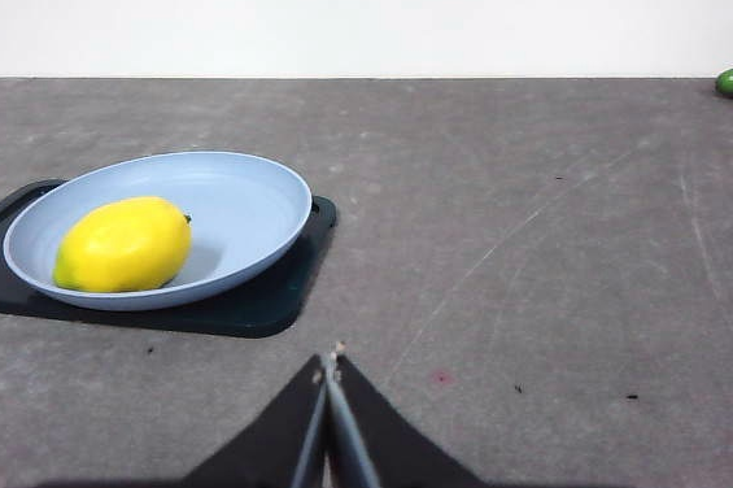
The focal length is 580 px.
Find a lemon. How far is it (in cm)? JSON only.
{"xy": [125, 244], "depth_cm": 32.5}
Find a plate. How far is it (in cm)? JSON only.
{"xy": [248, 199], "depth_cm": 44.2}
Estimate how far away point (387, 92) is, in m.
0.702
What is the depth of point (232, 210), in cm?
43.7
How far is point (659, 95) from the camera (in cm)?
64.2
